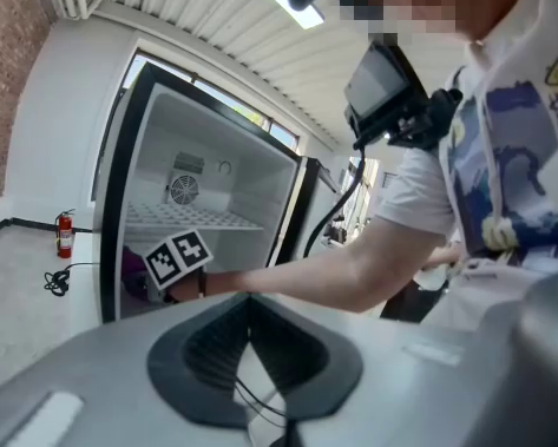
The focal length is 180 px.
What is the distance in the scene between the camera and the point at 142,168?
28.8 centimetres

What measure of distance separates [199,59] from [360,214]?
182.21 inches

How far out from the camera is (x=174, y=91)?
149 millimetres

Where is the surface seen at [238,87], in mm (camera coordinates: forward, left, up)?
(2161, 525, 2012)

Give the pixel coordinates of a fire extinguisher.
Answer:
(64, 232)

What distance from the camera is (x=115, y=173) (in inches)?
5.39

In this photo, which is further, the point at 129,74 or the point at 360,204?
the point at 360,204

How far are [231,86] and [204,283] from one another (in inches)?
114.63

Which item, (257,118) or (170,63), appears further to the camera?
(257,118)

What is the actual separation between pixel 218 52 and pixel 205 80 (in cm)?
49.2

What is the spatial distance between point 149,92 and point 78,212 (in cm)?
247.4

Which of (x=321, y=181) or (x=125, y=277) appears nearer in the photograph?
(x=125, y=277)

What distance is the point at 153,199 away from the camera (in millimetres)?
331

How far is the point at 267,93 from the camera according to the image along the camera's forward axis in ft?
7.892

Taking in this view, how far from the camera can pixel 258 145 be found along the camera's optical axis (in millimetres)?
311

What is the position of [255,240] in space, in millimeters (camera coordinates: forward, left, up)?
(468, 62, -44)

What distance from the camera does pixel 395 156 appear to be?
3360 mm

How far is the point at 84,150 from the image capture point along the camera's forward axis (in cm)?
113.9
